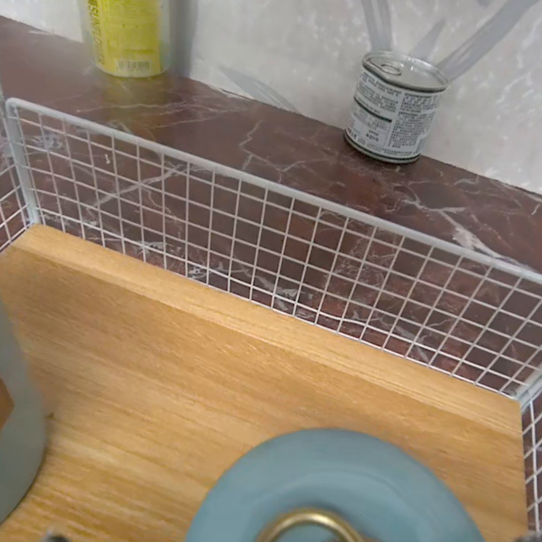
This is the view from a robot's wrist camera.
> The tin can at x=401, y=87 width?
6.9 cm
> From the camera, how far is the tin can at x=401, y=87?
35.9 cm
